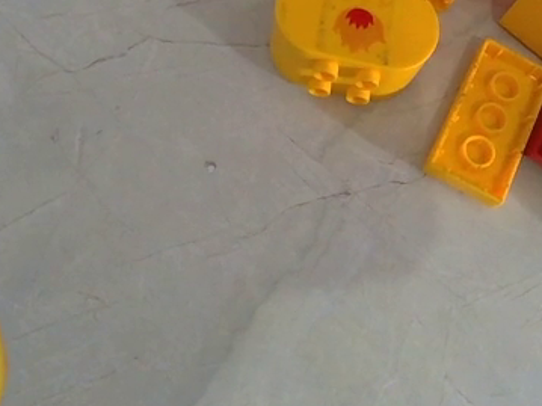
To move the yellow brick near (x=476, y=154) toward the frame edge it is already nearest, should the wrist yaw left or right?

Left

To slip past the yellow brick near (x=476, y=154) without contact, should the gripper travel along the right or left part of the frame?

Left

